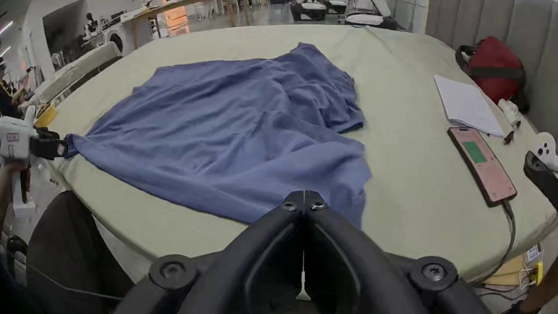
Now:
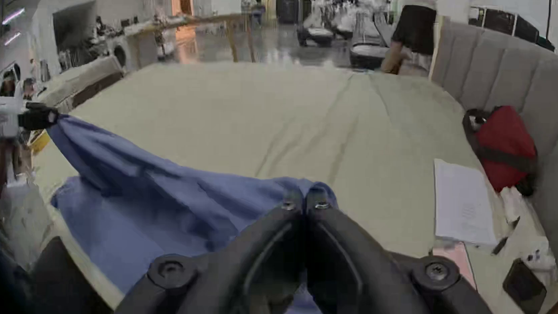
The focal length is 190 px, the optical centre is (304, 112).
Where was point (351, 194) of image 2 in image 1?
[368, 93]
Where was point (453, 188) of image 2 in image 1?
[455, 94]
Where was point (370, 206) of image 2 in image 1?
[386, 99]
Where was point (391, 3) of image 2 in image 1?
out of view
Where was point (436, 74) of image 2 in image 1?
[428, 28]
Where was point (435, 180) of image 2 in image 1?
[438, 88]
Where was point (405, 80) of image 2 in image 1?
[401, 33]
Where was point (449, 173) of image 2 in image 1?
[449, 85]
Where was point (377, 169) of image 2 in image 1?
[386, 79]
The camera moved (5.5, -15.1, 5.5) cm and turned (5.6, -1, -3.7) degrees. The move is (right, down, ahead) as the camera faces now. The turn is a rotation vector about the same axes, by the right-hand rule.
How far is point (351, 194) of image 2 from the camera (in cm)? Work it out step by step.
Match in image 1: (368, 93)
Lens distortion: too large to triangulate
Depth ≈ 33.8 cm
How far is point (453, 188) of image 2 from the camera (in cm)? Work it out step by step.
Match in image 1: (455, 94)
Lens distortion: too large to triangulate
Depth ≈ 31.4 cm
